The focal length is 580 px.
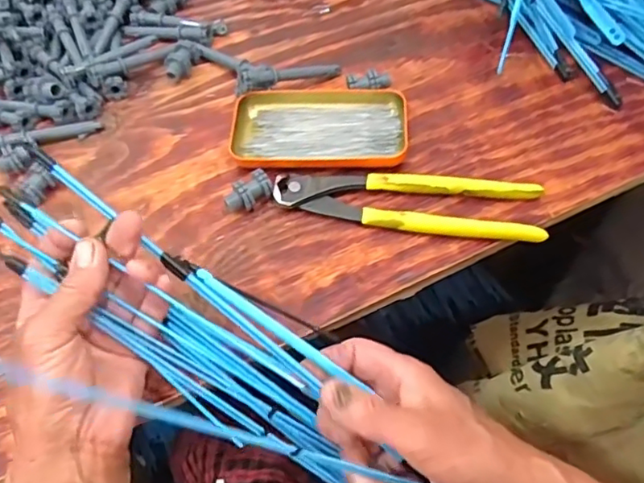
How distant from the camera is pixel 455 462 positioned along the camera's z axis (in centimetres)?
31.9

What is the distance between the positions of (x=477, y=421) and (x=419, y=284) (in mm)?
123

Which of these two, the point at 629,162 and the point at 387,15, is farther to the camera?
the point at 387,15

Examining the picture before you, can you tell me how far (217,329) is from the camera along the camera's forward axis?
0.371m

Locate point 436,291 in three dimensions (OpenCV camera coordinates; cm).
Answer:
(20.4, 8.9, 102.8)

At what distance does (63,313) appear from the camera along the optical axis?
1.020 feet

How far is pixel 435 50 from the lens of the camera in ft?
1.822

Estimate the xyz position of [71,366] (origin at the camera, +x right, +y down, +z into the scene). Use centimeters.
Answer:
(-13.1, 6.5, 30.2)

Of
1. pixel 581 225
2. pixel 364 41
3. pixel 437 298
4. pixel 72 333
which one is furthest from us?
pixel 581 225

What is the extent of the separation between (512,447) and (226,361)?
6.96 inches

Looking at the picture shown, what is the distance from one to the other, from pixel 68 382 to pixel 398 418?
176 millimetres

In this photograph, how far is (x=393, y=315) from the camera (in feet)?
3.298

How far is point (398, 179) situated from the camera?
17.98 inches

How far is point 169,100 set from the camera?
542 mm

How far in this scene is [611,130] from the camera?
0.491m

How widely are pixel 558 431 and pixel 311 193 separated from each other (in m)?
0.503

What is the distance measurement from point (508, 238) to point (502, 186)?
0.041 m

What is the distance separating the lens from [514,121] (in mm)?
503

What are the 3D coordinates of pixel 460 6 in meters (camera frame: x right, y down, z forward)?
(0.142, -0.241, 0.595)

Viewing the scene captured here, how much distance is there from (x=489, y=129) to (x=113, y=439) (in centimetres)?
37.5

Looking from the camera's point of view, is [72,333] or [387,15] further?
[387,15]

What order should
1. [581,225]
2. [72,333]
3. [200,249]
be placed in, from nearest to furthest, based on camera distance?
[72,333] < [200,249] < [581,225]

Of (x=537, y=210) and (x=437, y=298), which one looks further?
(x=437, y=298)
